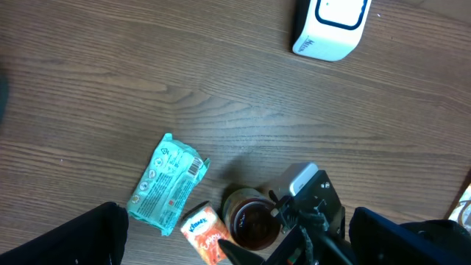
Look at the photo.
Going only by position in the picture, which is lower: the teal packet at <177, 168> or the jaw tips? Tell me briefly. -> In the picture, the jaw tips appear lower than the teal packet at <177, 168>.
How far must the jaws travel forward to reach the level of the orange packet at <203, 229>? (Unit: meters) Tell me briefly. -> The orange packet at <203, 229> is 0.165m ahead.
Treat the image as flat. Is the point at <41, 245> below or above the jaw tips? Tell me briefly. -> In the image, the point at <41, 245> is below the jaw tips.
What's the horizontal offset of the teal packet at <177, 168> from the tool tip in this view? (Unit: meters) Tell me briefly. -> For the teal packet at <177, 168>: 0.082m to the left.
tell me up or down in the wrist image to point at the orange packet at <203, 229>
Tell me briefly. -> Down, toward the orange packet at <203, 229>.
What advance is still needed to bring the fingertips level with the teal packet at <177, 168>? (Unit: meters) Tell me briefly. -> Around 0.208m to go.
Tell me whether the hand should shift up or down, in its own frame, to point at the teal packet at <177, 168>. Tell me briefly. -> Go down.
